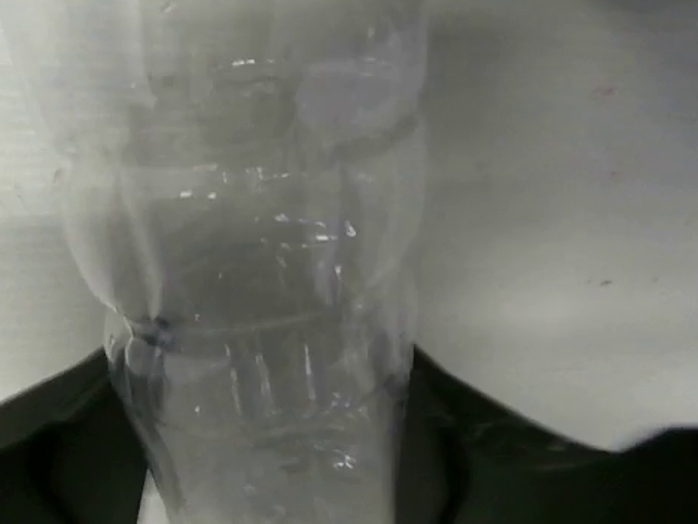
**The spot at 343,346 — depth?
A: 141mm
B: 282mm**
A

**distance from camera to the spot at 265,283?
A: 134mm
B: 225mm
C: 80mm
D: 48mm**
A

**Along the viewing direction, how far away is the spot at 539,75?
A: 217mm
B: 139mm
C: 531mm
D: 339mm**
B

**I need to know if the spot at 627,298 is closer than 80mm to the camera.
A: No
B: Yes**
A

